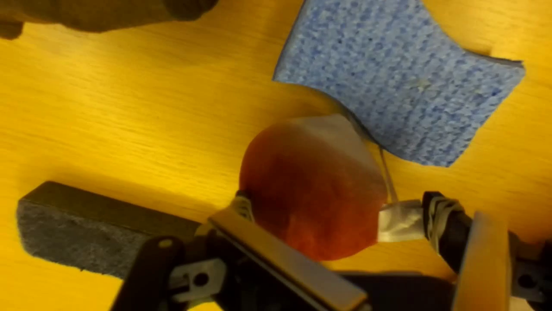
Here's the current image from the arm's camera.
Q1. Please tell me the depth of the surface at <83, 280> as seen from the camera. No need to be exact.
A1. 11 in.

Q2. Measure the surface at <208, 186> to the surface at <425, 100>, straight line. No need to be exact.
A2. 6 in.

Q3. Is it the case that the surface at <255, 194> is closer to the camera than the surface at <483, 167>?
A3. Yes.

